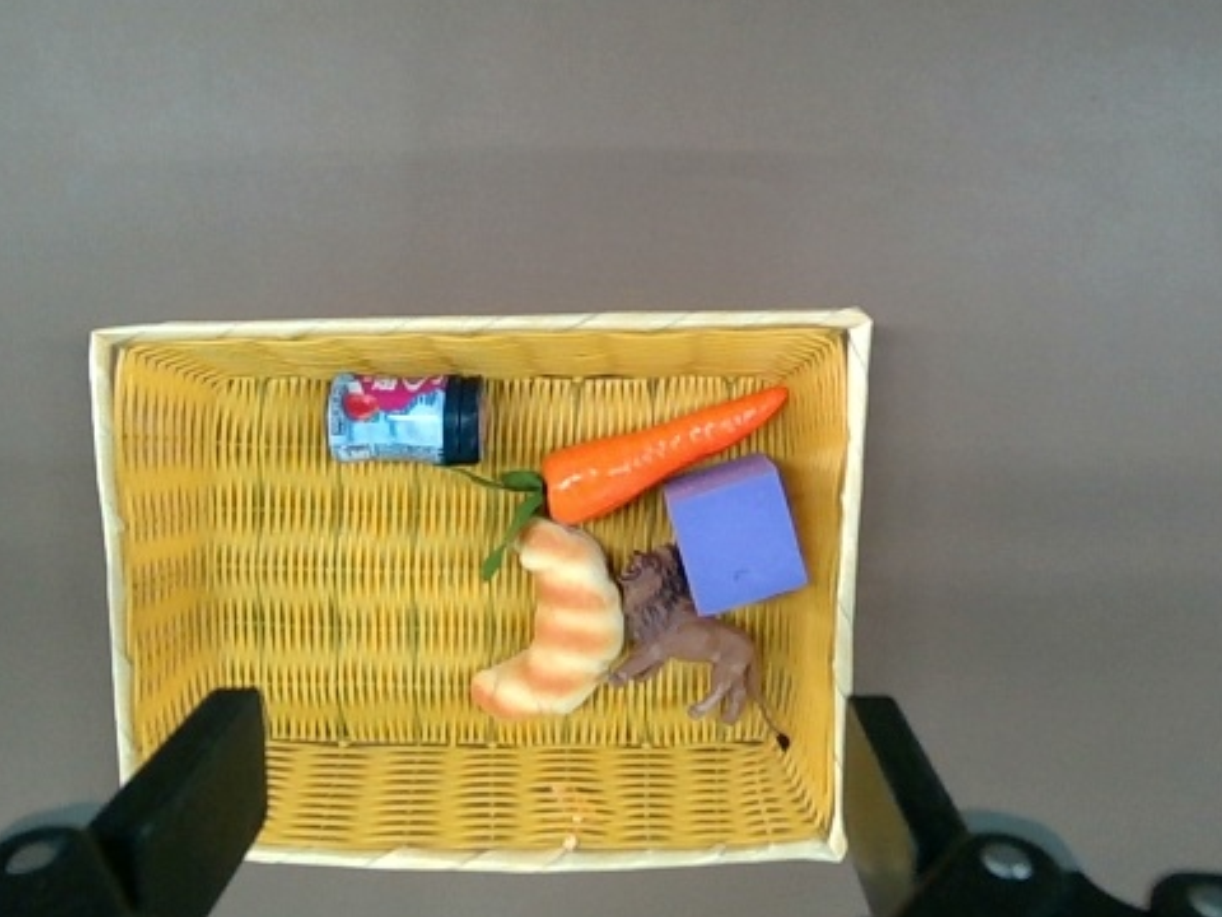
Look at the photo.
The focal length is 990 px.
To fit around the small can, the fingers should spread 4.2 centimetres.
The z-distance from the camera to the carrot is 52.8 centimetres.
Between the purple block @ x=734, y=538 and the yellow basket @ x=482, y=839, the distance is 21.1 centimetres.
